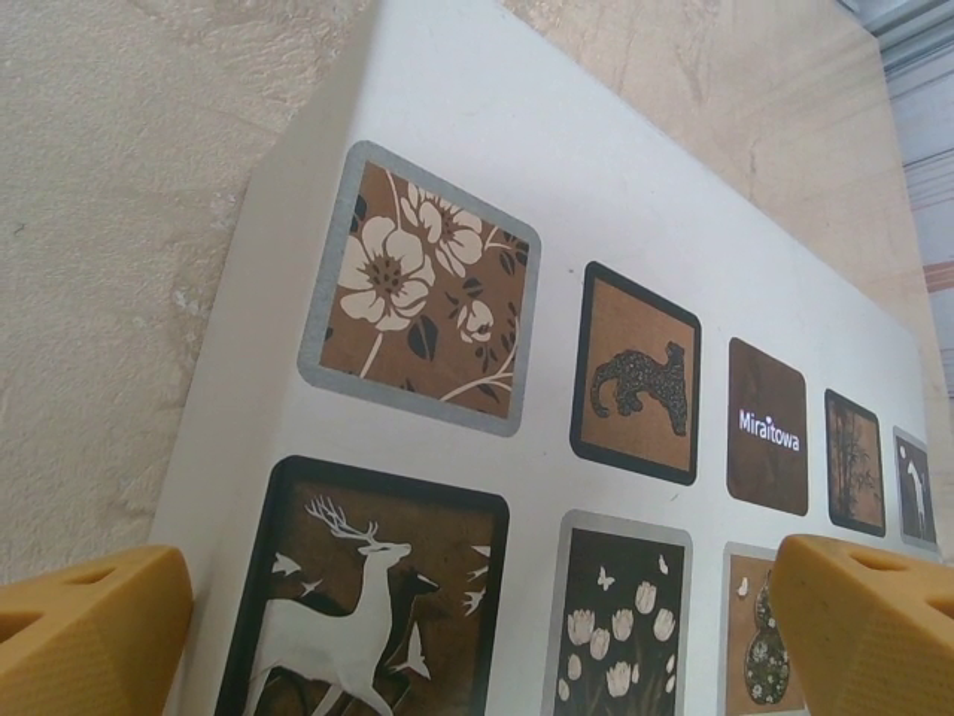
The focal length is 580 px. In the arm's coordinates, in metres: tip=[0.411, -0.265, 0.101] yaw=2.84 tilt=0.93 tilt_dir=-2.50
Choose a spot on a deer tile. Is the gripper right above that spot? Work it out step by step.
Deer tile: pixel (373, 595)
Going straight down, the gripper lands at: (476, 566)
Gap right in the picture ≈ -0.020 m
Gap up in the picture ≈ -0.003 m
Picture right, in the arm's axes = (cos(yaw), sin(yaw)) = (cos(2.84), sin(2.84)) = (-0.955, 0.297)
Picture up, in the arm's axes = (-sin(yaw), cos(yaw)) = (-0.297, -0.955)
Move = gap right · picture right + gap up · picture up = -0.020 · (-0.955, 0.297) + (-0.003) · (-0.297, -0.955) = (0.020, -0.003) m
Goal = tip + move = (0.411, -0.265) + (0.020, -0.003) = (0.431, -0.268) m
Length of the move = √(0.020² + (-0.003)²) = 0.02022 m
Lined up (within 0.02 m)? 0.02022 ≥ 0.02, so no
